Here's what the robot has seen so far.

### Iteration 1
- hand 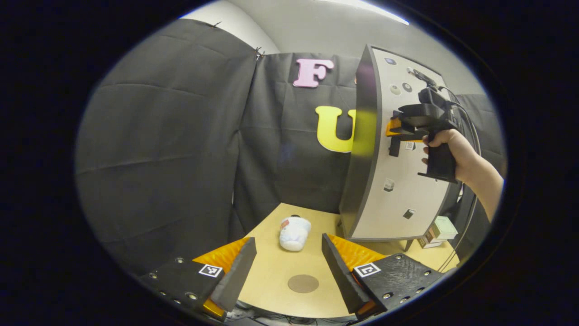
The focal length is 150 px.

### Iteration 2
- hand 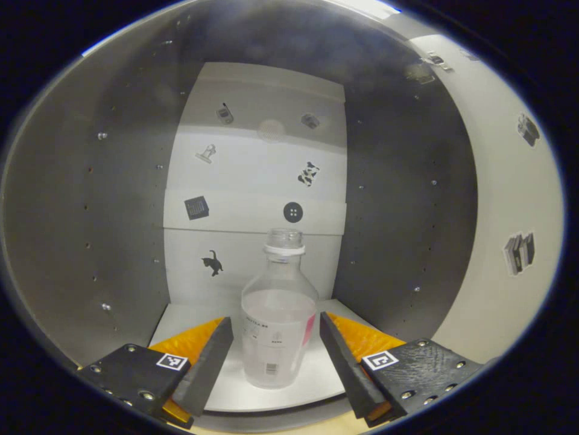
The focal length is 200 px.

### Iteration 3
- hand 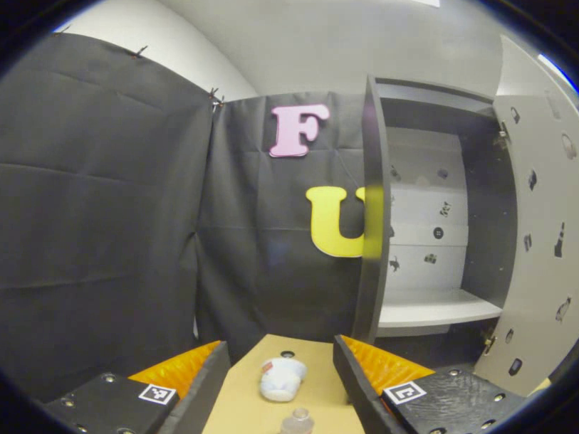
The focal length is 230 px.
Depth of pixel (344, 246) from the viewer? around 34.3 inches
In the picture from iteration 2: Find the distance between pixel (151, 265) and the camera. around 9.1 inches
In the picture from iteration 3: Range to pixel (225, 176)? around 41.0 inches
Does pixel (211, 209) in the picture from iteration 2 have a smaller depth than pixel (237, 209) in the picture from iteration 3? yes
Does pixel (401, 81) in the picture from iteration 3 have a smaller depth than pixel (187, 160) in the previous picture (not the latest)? no
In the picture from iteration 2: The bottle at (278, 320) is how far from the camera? around 4.8 inches
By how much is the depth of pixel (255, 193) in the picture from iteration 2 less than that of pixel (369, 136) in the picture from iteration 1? 3.2 inches
